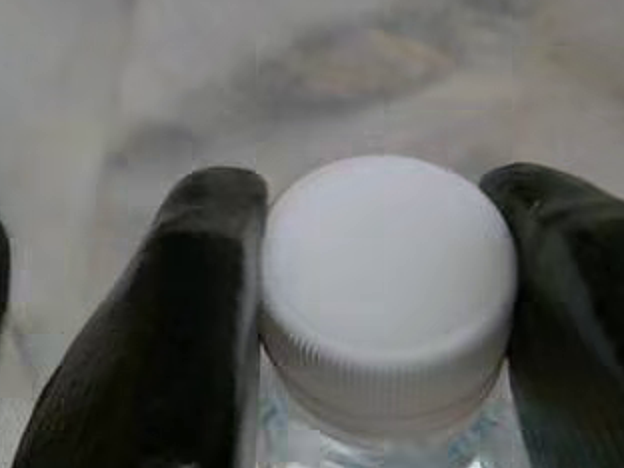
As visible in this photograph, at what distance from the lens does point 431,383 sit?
8.2 centimetres

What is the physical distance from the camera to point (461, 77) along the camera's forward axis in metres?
0.659

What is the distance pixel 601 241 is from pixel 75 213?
0.636 metres

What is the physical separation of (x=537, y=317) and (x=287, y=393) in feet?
0.089

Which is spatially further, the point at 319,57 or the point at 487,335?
the point at 319,57

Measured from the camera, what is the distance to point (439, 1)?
0.657 meters

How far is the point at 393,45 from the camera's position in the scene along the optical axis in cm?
65.8

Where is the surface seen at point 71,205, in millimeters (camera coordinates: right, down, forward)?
(-203, -24, 669)

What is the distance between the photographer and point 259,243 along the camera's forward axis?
82mm

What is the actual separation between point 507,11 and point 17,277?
46.0 cm

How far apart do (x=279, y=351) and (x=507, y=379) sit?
0.031m

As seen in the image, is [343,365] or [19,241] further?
[19,241]

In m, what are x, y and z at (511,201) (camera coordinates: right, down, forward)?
(0.021, -0.004, 0.088)

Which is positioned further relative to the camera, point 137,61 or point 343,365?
point 137,61

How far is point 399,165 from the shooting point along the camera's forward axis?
0.309 ft

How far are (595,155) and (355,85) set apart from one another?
0.658 ft

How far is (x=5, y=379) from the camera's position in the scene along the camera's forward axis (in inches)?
26.46

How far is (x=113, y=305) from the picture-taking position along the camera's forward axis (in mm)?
68

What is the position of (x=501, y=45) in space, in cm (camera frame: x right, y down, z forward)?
(15.2, -15.4, 65.9)

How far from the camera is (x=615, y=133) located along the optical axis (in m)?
0.669

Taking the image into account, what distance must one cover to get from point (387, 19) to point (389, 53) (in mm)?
28
